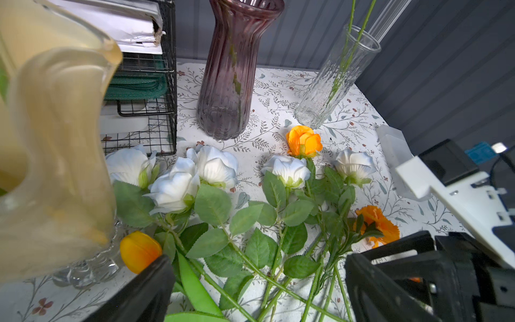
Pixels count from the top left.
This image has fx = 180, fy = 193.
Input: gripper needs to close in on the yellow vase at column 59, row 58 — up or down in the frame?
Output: up
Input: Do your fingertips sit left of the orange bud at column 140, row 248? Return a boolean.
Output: false
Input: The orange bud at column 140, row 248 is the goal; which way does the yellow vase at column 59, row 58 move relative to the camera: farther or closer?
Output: farther
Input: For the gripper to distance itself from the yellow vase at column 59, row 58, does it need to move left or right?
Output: right
